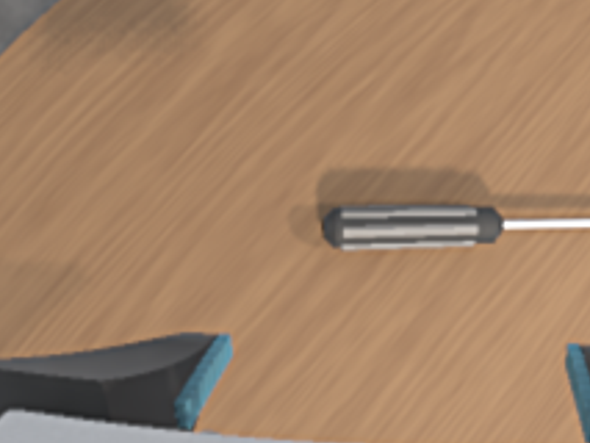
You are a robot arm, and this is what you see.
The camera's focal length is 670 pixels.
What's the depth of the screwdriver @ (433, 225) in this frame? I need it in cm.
19.4 cm
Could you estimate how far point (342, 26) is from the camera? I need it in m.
0.216 m
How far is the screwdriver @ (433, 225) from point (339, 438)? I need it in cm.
7.0 cm
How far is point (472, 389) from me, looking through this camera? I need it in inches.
7.8 in
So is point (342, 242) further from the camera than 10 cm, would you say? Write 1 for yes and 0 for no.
1
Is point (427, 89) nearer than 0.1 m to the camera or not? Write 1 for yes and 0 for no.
0
